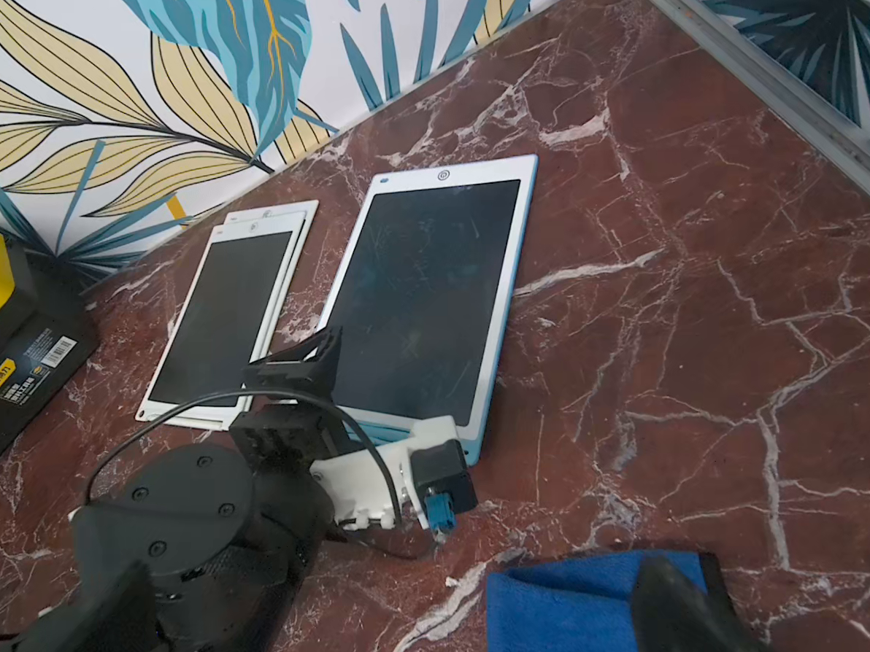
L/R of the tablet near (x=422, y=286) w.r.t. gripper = right
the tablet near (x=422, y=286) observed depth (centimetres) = 47.0
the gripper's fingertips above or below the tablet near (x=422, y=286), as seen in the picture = below
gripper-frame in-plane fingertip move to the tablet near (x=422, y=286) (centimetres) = 2.8 right, then 10.9 down
